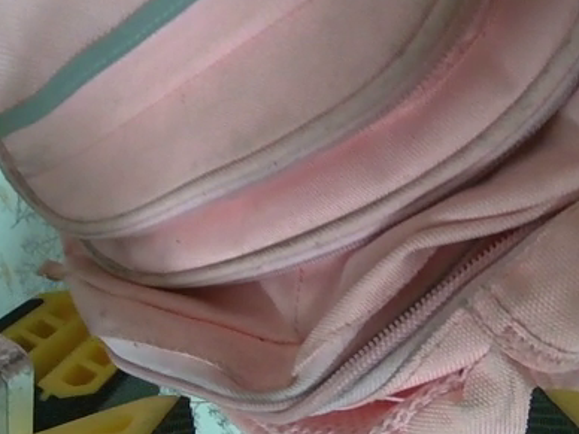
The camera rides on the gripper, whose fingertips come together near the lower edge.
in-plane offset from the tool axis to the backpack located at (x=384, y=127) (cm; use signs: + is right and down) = [0.7, -2.8]
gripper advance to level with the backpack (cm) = 6.3
